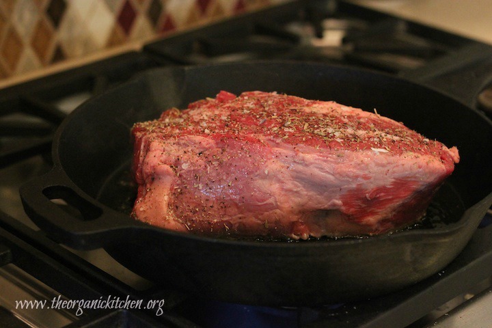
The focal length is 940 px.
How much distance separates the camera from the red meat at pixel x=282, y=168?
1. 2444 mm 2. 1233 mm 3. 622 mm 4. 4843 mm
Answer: 3
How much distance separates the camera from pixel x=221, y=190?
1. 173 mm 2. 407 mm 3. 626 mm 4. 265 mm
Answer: 3
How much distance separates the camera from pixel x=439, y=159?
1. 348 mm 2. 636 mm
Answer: 2
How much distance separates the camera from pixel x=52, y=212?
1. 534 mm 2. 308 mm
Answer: 1
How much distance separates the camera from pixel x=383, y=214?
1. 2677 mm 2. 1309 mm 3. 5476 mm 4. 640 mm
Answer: 4
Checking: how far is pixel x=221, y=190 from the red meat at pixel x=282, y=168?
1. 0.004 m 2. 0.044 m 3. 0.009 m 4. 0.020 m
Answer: 2
